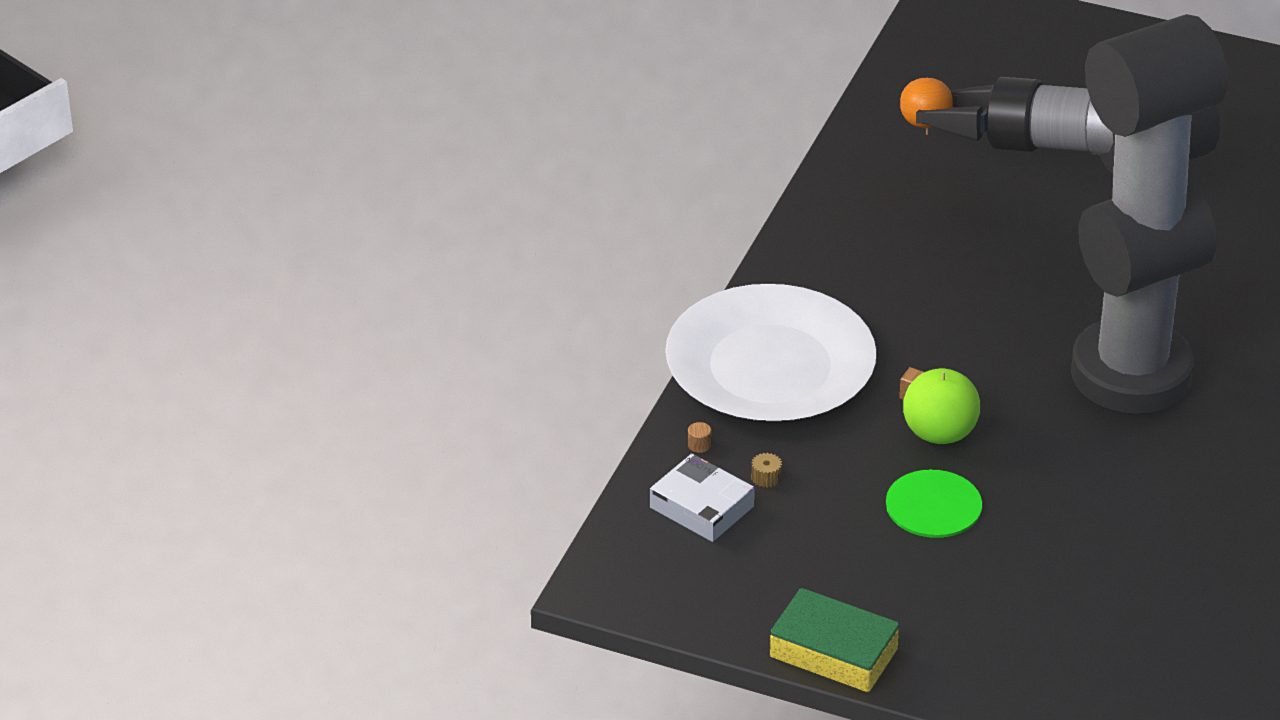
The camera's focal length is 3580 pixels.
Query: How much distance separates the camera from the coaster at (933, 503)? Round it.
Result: 12 feet
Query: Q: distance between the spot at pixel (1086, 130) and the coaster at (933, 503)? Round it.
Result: 2 feet
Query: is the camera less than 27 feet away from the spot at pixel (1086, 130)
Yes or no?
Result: Yes
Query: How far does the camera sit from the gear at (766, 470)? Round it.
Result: 12 feet
